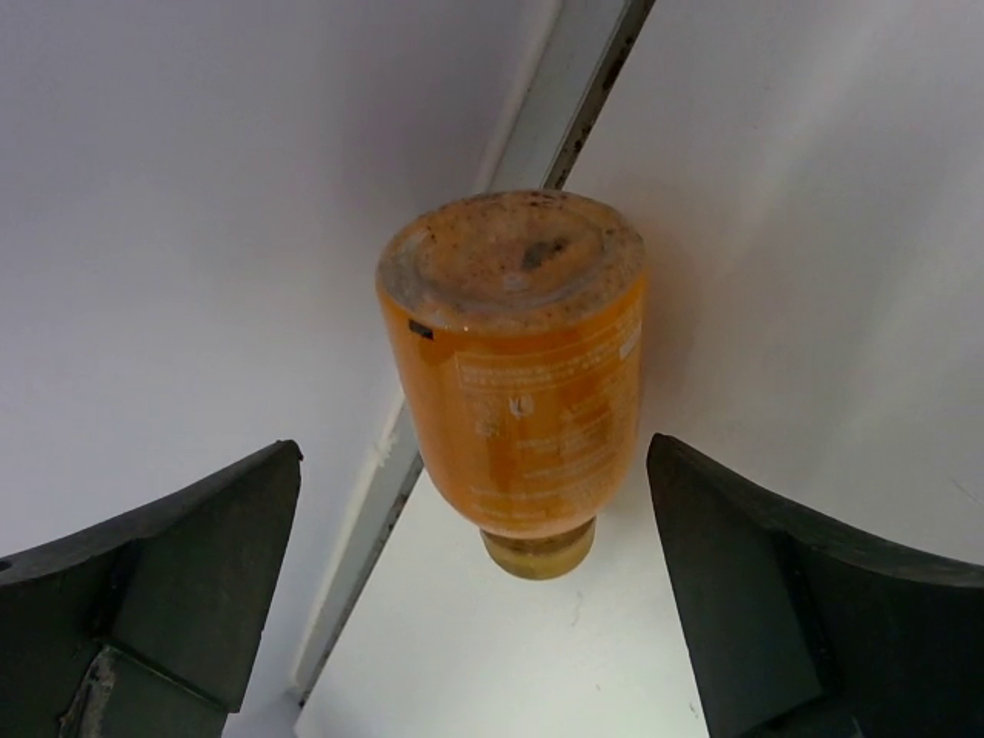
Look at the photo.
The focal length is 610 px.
Depth-wise, along the approach, the orange bottle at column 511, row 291 lies in front of the fingers by 0.6 inches.
Measured sideways from the fingers, the position of the orange bottle is 0.3 inches right.
